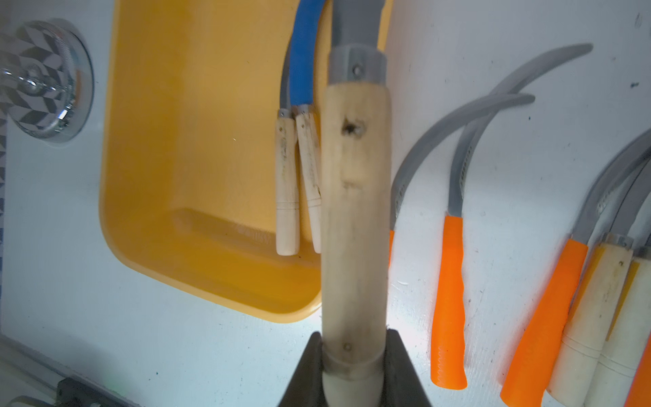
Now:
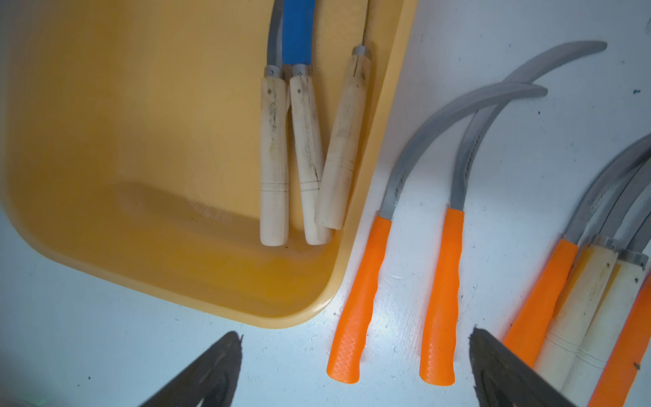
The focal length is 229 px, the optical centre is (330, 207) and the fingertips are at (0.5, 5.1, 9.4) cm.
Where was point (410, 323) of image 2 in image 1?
[420, 327]
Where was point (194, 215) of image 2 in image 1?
[228, 232]
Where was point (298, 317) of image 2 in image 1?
[301, 313]
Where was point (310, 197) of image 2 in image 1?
[316, 212]
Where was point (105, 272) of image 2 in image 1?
[168, 279]
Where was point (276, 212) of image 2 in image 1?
[288, 227]
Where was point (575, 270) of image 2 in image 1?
[587, 270]
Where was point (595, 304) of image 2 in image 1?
[612, 306]
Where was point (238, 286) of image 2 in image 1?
[259, 289]
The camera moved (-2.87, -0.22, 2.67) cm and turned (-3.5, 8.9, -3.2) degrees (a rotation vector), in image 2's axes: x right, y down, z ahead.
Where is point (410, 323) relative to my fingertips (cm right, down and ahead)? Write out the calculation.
Same point in image 1: (420, 327)
Lens distortion: small
Corrected for the turn = (420, 327) rotated by (3.5, -8.9, 3.2) degrees = (373, 308)
Shift in x = 373 - 410 = -37 px
Pixels from centre = 373 - 330 = 43 px
Depth = (focal length * move right - pixels from centre * move ahead) / shift = (229 * (-2.87) - 43 * 2.67) / (-37) = (-657.23 - 114.81) / (-37) = -772.04 / (-37) = 20.9 cm
Right of the camera: about 7.3 cm
Down from the camera: about 9.9 cm
Offset = (right, down, depth) - fingertips = (7.3, 9.9, 20.9) - (0.5, 5.1, 9.4) = (6.8, 4.8, 11.5) cm
Would closing now pinch that exact spot? no
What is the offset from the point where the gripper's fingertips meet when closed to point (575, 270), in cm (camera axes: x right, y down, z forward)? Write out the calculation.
Same point in image 1: (587, 270)
Lens distortion: small
Corrected for the turn = (587, 270) rotated by (3.5, -8.9, 3.2) degrees = (512, 259)
Shift in x = 512 - 575 = -63 px
Pixels from centre = 512 - 330 = 182 px
Depth = (focal length * move right - pixels from centre * move ahead) / shift = (229 * (-2.87) - 182 * 2.67) / (-63) = (-657.23 - 485.94) / (-63) = -1143.17 / (-63) = 18.1 cm
Right of the camera: about 19.4 cm
Down from the camera: about 4.7 cm
Offset = (right, down, depth) - fingertips = (19.4, 4.7, 18.1) - (0.5, 5.1, 9.4) = (18.9, -0.4, 8.7) cm
Would closing now pinch that exact spot? no
